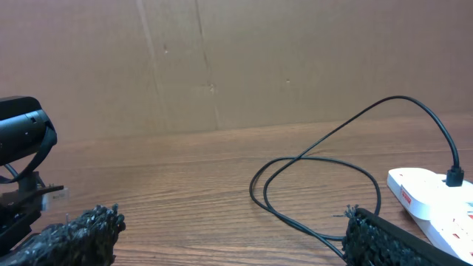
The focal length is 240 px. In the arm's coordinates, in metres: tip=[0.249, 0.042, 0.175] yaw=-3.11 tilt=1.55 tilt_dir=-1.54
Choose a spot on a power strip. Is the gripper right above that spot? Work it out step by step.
Power strip: at (433, 196)
Going straight down, the gripper lands: below the picture
Gap right in the picture ~ 0.202 m
Gap up in the picture ~ 0.139 m
Picture right, in the arm's axes = (cos(yaw), sin(yaw)) = (cos(-3.11), sin(-3.11)) = (-1.000, -0.032)
Picture up, in the arm's axes = (-sin(yaw), cos(yaw)) = (0.032, -1.000)
Move = gap right * picture right + gap up * picture up = 0.202 * (-1.000, -0.032) + 0.139 * (0.032, -1.000) = (-0.198, -0.145) m
Target = tip + move = (0.249, 0.042) + (-0.198, -0.145) = (0.051, -0.103) m
Length of the move = sqrt((-0.198)**2 + (-0.145)**2) = 0.245 m
Lined up (within 0.02 m)? 0.245 >= 0.02, so no
